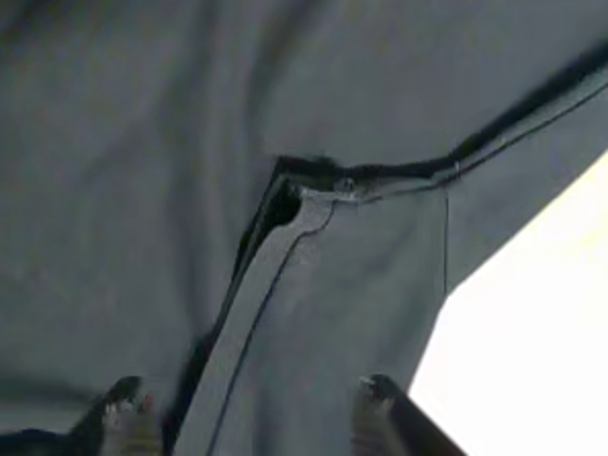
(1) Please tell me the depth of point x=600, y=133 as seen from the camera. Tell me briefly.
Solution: The z-distance from the camera to point x=600, y=133 is 12.0 inches.
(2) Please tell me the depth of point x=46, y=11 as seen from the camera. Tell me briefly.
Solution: The z-distance from the camera to point x=46, y=11 is 9.5 inches.
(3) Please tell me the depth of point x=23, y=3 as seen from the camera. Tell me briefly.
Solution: The z-distance from the camera to point x=23, y=3 is 9.4 inches.
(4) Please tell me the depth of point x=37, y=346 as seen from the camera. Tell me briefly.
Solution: The z-distance from the camera to point x=37, y=346 is 10.3 inches.
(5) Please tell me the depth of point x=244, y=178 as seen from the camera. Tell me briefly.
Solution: The z-distance from the camera to point x=244, y=178 is 10.6 inches.
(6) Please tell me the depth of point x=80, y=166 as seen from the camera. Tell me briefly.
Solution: The z-distance from the camera to point x=80, y=166 is 10.0 inches.
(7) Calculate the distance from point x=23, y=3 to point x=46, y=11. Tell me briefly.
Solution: Measured point to point, point x=23, y=3 and point x=46, y=11 are 0.3 inches apart.
